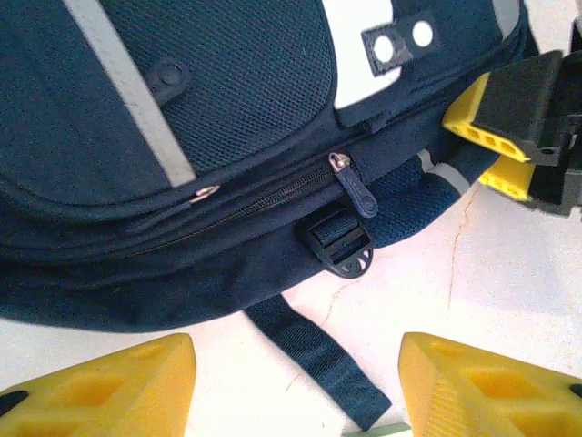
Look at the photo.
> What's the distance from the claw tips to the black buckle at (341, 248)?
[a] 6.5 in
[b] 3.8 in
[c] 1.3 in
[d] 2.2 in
b
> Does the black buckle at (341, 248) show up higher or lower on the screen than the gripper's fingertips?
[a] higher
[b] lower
a
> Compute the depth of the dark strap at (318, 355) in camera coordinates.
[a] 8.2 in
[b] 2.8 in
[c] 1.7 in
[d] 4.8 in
a
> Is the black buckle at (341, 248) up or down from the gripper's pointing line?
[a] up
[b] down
b
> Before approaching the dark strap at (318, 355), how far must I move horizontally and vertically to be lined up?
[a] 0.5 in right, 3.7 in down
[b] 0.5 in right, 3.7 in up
a
